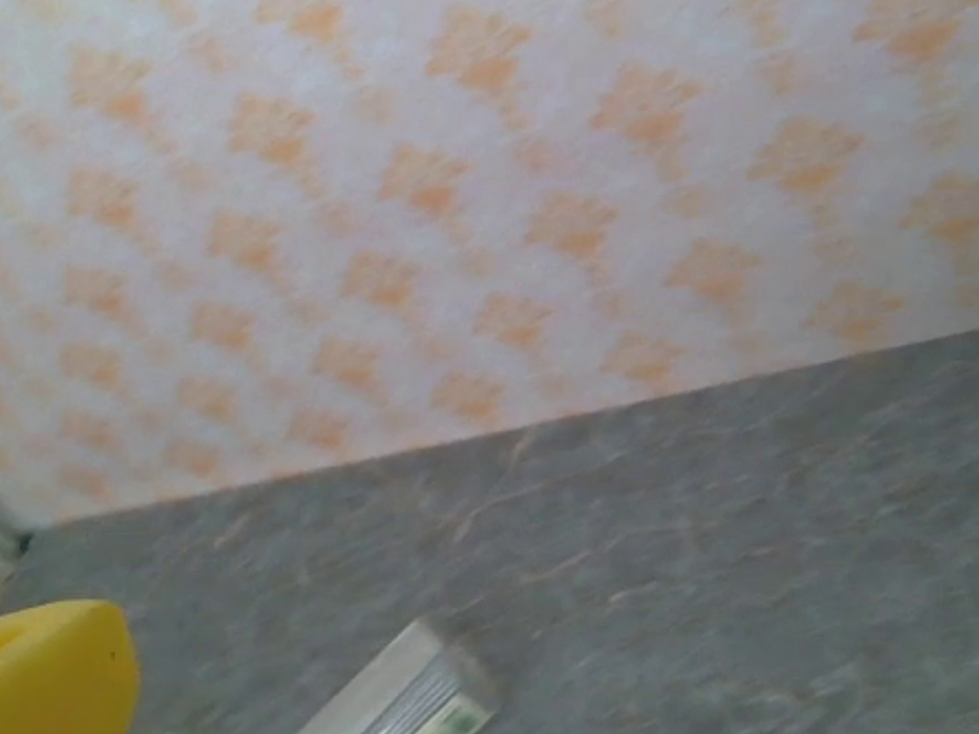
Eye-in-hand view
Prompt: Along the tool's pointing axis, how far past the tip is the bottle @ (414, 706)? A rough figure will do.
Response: That'd be 255 mm.

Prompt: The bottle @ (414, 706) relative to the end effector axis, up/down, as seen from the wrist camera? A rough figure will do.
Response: It's 316 mm down.

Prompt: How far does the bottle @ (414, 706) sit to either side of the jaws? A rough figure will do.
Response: Best guess: 78 mm left.

